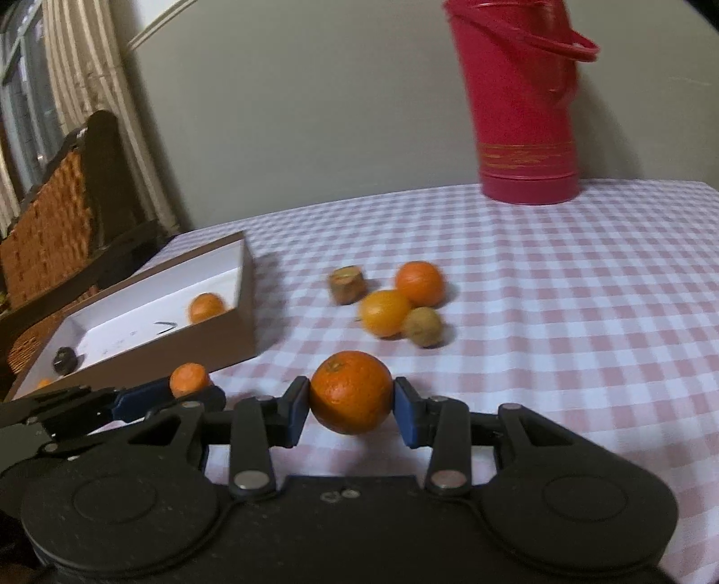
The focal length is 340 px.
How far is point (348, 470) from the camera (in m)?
0.15
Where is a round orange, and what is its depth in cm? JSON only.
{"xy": [352, 393], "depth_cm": 12.5}
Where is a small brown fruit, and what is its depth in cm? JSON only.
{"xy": [421, 326], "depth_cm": 20.4}
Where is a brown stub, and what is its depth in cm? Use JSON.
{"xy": [347, 285], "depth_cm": 27.5}
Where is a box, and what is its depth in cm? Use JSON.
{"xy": [225, 342], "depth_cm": 24.1}
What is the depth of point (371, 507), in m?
0.05
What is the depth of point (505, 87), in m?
0.30
